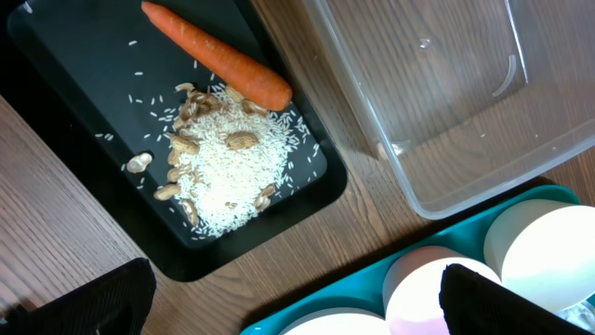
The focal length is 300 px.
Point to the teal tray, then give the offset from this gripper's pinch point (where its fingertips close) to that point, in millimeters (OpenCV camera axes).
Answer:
[372, 279], offset (82, 88, 236)

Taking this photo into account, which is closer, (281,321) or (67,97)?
(67,97)

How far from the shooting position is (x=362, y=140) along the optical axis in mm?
290

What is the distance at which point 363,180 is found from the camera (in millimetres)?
302

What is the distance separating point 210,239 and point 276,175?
9.5cm

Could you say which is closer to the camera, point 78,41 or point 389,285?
point 78,41

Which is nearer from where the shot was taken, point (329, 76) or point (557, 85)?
point (329, 76)

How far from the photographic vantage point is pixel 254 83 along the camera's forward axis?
236 millimetres

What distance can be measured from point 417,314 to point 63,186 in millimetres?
363

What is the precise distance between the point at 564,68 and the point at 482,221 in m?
0.166

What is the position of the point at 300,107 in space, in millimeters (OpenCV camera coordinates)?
(2, -55, 273)

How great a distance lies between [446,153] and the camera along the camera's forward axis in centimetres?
30.2

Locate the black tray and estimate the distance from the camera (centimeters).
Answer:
(57, 112), 24.8 centimeters

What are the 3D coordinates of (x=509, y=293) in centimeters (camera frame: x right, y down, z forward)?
(5.0, 3.0, 7.1)

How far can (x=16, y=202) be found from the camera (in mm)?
278

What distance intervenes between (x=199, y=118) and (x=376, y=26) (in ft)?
0.566

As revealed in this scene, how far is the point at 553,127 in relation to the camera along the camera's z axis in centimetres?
30.4

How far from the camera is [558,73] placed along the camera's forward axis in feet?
0.944

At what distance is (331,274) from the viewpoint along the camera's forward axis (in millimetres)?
331
